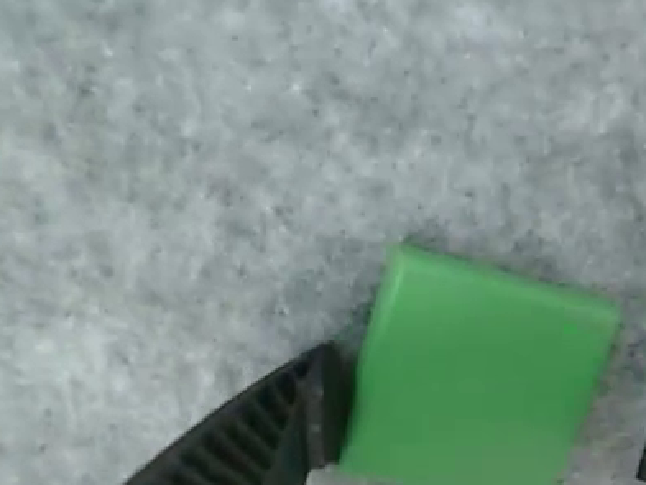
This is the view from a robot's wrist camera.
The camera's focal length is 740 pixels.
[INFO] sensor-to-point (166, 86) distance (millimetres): 108
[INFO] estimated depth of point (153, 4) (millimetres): 106
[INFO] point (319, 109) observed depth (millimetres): 109
